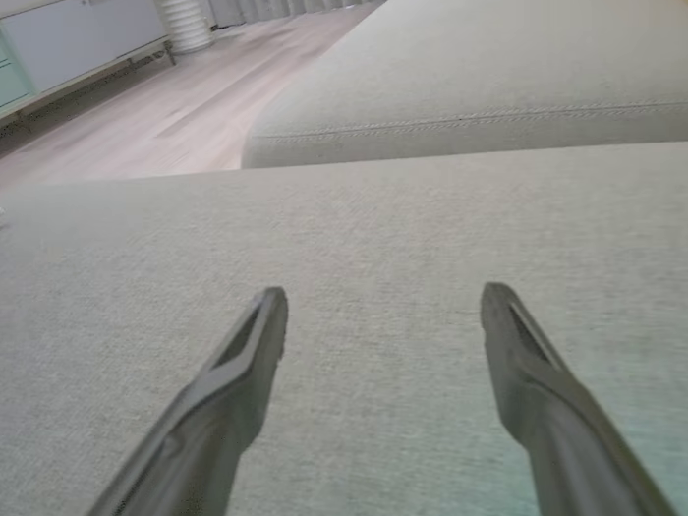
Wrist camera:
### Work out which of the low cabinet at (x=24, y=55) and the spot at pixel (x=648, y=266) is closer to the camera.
the spot at pixel (x=648, y=266)

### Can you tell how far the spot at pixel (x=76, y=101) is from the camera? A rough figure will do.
2779 mm

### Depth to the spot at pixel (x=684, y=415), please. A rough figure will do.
121 mm

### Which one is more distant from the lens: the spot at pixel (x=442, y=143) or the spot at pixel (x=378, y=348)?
the spot at pixel (x=442, y=143)

